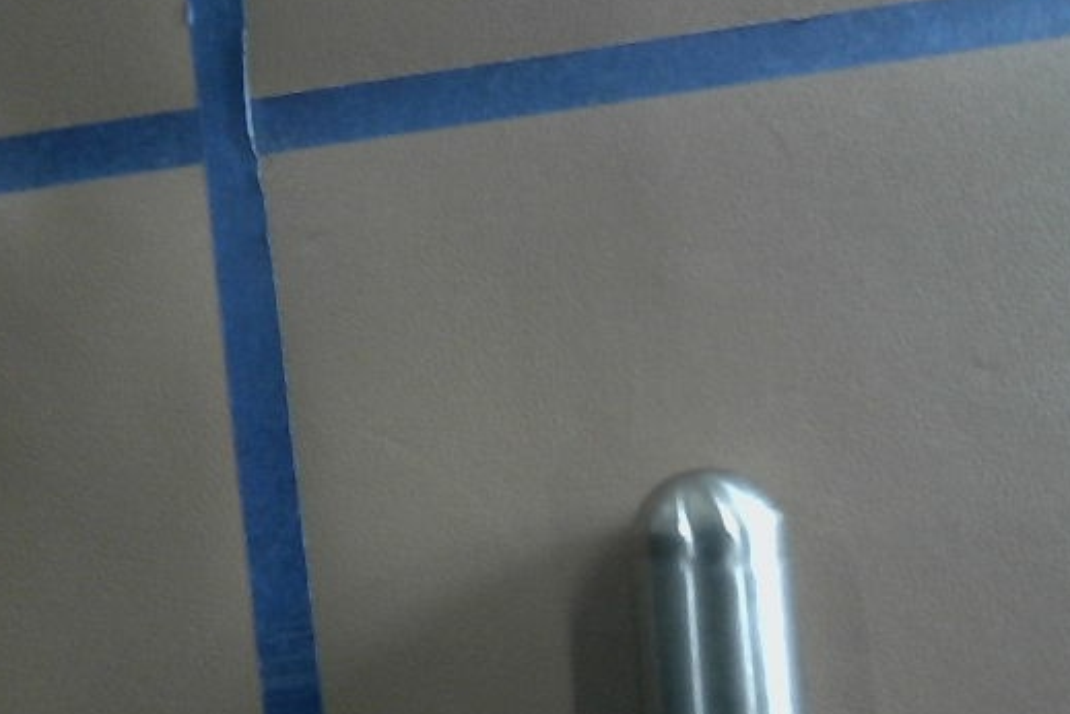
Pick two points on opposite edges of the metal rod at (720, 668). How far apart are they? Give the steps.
True size ≈ 2.3 cm
Edges: (648, 675), (794, 662)
Size in the image = √((794 − 648)² + (675 − 662)²) = 147 px
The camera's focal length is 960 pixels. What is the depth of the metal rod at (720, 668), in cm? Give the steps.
Distance = focal length × true size / size in the image = 960 × 2.3 / 147 = 15.0 cm
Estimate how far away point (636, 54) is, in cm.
16.5
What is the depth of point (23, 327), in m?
0.164
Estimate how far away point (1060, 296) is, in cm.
16.0
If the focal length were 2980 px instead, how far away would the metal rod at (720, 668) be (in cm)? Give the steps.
Distance = focal length × true size / size in the image = 2980 × 2.3 / 147 = 46.6 cm
